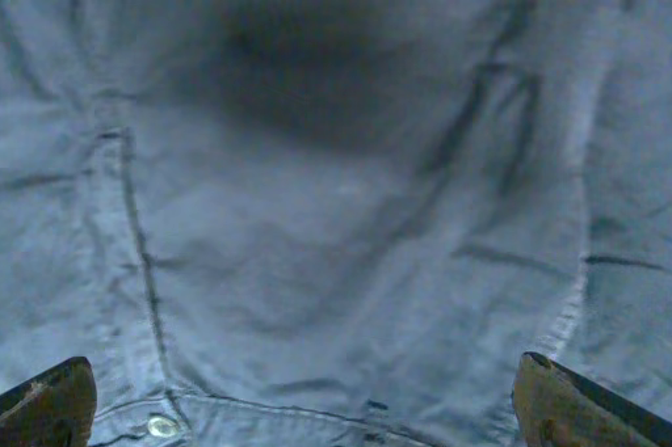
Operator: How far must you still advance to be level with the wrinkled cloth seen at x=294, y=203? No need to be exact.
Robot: 14 cm ahead.
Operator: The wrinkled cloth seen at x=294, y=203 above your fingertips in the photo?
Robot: Yes.
